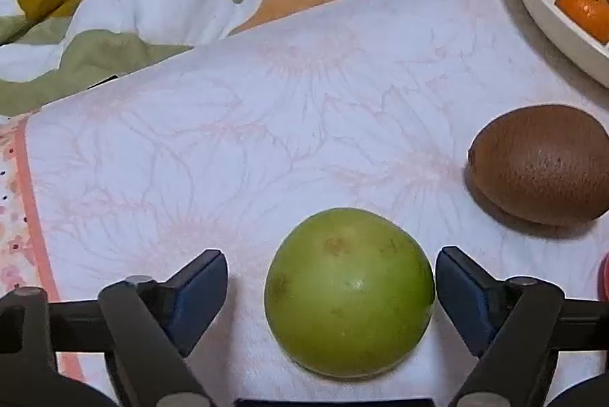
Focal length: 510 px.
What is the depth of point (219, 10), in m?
0.521
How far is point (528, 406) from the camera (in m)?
0.062
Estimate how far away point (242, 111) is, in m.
0.221
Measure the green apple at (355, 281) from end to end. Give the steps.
Actual span ≈ 5.2 cm
Endpoints: (310, 372), (387, 219)
Span in the image = sqrt((387 - 310)^2 + (372 - 219)^2) = 171 px
